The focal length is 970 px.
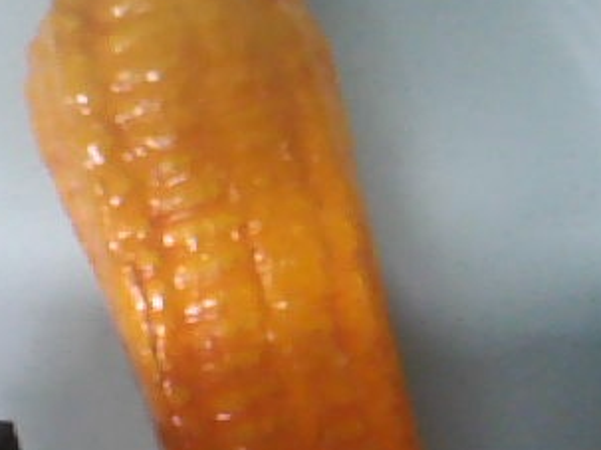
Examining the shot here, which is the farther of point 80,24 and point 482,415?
point 482,415

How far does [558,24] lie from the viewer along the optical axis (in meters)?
0.160

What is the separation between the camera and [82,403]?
158 mm

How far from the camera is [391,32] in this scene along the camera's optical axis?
0.161m

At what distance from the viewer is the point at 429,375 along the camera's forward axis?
0.518ft

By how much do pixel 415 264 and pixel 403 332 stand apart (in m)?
0.011

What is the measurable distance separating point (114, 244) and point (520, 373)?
0.072 meters

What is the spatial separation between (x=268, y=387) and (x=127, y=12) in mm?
50

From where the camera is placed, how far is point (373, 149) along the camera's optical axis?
0.527 ft

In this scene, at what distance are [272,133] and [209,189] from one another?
0.011m

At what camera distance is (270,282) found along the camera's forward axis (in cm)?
12.2

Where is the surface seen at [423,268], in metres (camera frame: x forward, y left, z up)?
(0.159, -0.020, -0.007)

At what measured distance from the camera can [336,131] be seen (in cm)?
12.9

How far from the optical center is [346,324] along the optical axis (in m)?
0.123

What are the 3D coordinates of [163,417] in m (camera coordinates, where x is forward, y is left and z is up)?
(0.123, 0.017, -0.024)

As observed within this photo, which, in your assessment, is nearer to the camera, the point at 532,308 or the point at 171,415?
the point at 171,415

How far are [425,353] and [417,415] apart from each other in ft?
0.033

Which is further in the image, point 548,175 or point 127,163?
point 548,175

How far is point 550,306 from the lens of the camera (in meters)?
0.159

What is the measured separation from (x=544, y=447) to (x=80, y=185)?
8.6cm

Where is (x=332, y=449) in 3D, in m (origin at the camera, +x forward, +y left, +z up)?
(0.121, -0.004, -0.028)
